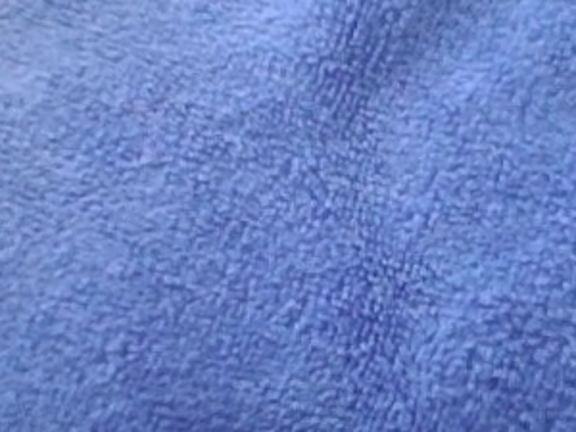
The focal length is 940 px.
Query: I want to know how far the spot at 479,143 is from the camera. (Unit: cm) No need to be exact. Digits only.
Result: 13
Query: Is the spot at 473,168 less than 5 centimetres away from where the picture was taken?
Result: no
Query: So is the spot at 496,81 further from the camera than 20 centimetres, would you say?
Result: no
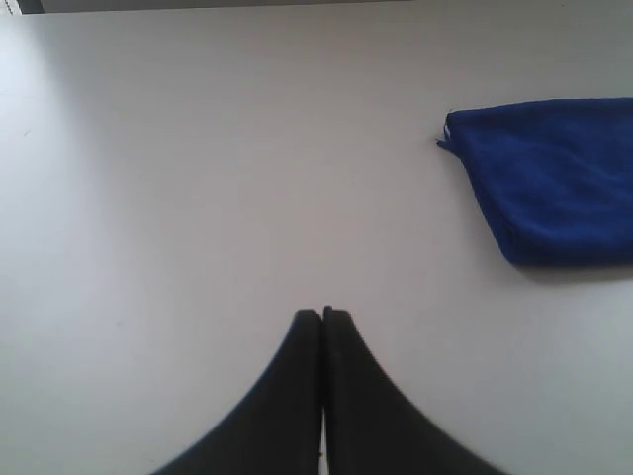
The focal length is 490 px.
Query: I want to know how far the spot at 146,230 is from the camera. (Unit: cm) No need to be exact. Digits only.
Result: 25
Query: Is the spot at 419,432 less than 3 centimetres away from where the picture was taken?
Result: no
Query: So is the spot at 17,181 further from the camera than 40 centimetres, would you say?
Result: no
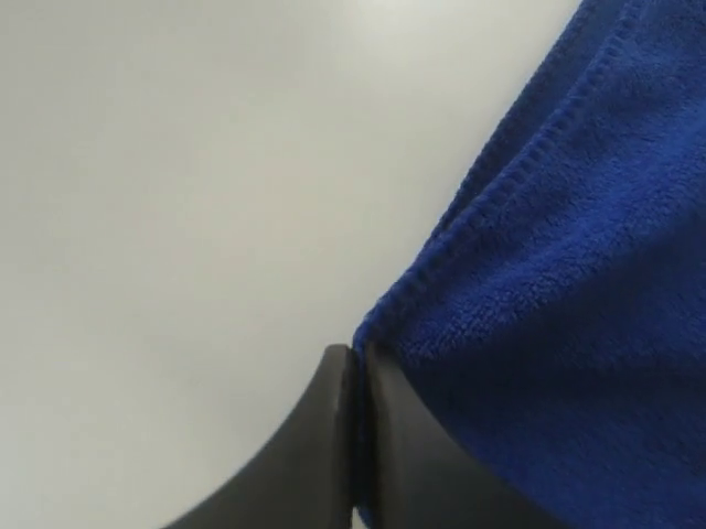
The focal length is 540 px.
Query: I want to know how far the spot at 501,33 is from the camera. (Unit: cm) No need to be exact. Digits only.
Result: 20
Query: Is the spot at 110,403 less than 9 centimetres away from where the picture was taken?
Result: no
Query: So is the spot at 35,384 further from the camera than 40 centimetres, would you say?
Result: no
